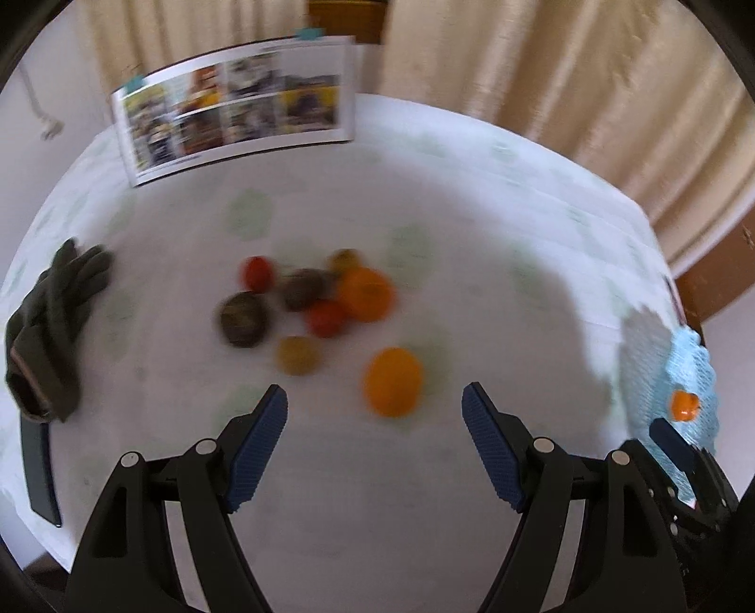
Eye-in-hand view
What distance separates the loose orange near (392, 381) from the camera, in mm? approx. 170 mm
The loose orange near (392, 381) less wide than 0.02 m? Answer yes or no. no
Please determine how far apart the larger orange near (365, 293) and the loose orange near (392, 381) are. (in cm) approx. 6.1 cm
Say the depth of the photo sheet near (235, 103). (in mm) approx. 237 mm
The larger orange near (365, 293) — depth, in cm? approx. 19.2 cm
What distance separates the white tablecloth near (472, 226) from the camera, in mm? approx. 272 mm
